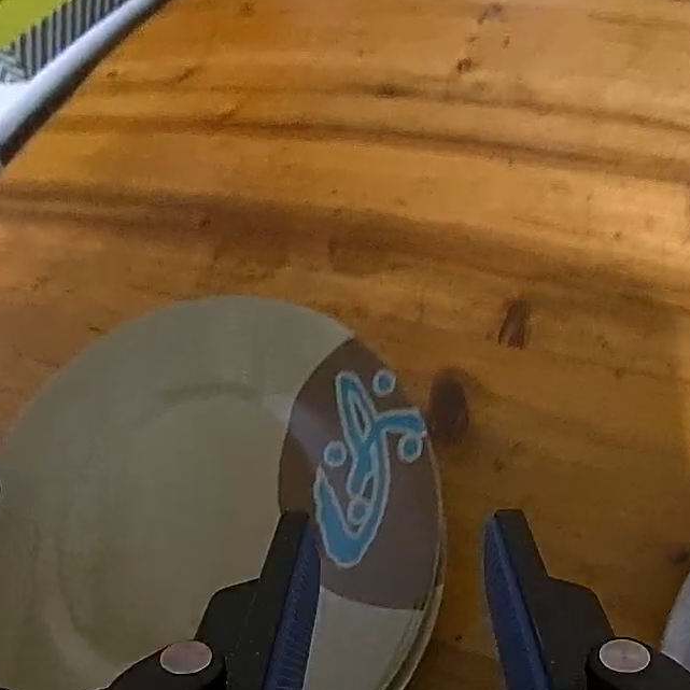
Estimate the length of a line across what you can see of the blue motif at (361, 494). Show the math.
Actual size: about 5.3 cm
Edge pixels: (346, 567), (388, 370)
Size in pixels = sqrt((388 - 346)^2 + (567 - 370)^2) = 201 px
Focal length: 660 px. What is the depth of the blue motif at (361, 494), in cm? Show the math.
Depth = focal length * actual size / size in pixels = 660 * 5.3 / 201 = 17.4 cm
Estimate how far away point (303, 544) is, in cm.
10.8
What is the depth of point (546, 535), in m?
0.18
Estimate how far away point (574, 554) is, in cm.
17.5
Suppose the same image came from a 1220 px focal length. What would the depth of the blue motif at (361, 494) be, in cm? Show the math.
Depth = focal length * actual size / size in pixels = 1220 * 5.3 / 201 = 32.2 cm
